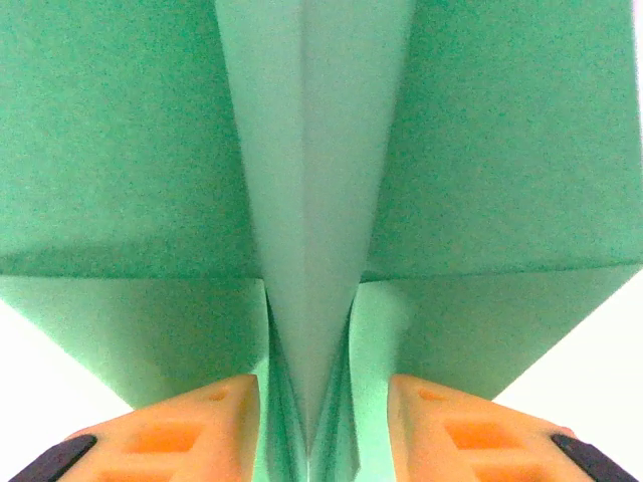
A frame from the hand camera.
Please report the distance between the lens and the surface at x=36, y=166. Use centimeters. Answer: 7.8 centimeters or so.
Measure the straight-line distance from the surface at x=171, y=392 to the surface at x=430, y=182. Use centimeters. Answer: Roughly 7.3 centimeters.
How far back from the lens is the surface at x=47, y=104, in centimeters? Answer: Looks like 7.6 centimeters.
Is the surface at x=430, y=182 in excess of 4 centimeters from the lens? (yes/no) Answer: Yes
